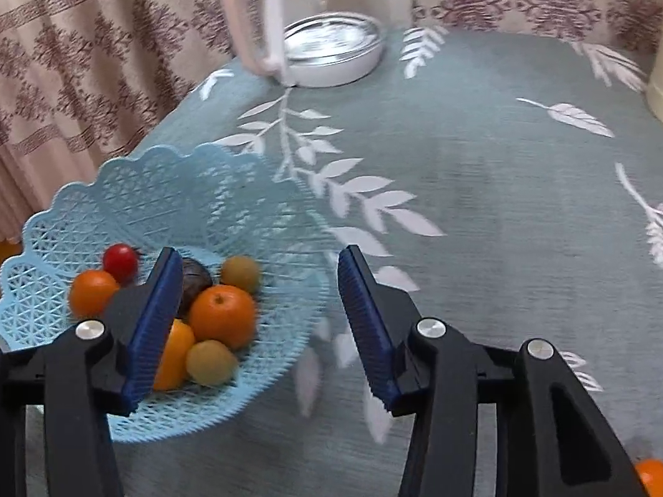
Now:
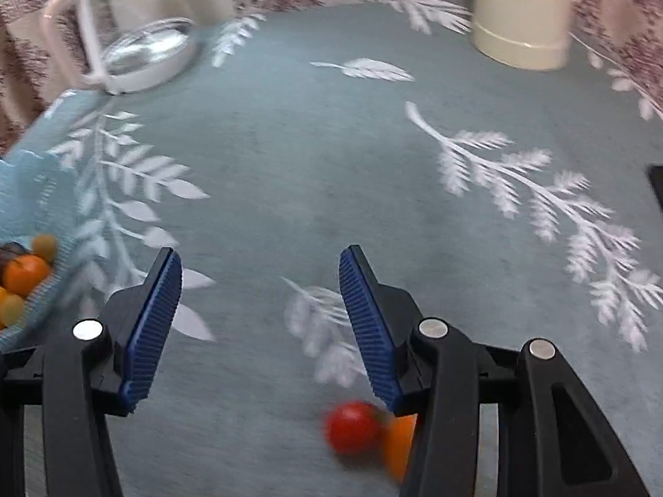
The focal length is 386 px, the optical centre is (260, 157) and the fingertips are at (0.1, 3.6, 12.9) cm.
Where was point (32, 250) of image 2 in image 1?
[220, 273]
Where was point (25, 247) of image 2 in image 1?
[205, 266]
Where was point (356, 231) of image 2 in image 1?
[590, 294]
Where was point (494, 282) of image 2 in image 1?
out of view
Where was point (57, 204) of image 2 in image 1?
[242, 214]
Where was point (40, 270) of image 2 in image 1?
[245, 307]
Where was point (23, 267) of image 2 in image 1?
[223, 303]
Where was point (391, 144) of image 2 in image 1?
[610, 205]
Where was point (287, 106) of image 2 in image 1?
[507, 142]
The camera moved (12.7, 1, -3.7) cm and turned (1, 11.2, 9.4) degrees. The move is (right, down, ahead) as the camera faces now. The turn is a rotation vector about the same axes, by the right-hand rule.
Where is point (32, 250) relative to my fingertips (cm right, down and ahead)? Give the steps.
Same point in image 1: (220, 273)
Lens distortion: too large to triangulate
Estimated depth ≈ 26.1 cm
Right of the camera ≈ -18.2 cm
Down from the camera ≈ 7.4 cm
Offset = (right, down, depth) − fingertips = (-18.2, 7.4, 26.1) − (0.1, 3.6, 12.9) = (-18.3, 3.8, 13.2) cm
Between the fingers? no
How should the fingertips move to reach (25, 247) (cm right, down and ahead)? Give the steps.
Same point in image 1: (205, 266)
Lens distortion: too large to triangulate
Estimated depth ≈ 28.7 cm
Right of the camera ≈ -20.7 cm
Down from the camera ≈ 8.0 cm
Offset = (right, down, depth) − fingertips = (-20.7, 8.0, 28.7) − (0.1, 3.6, 12.9) = (-20.8, 4.4, 15.8) cm
Between the fingers? no
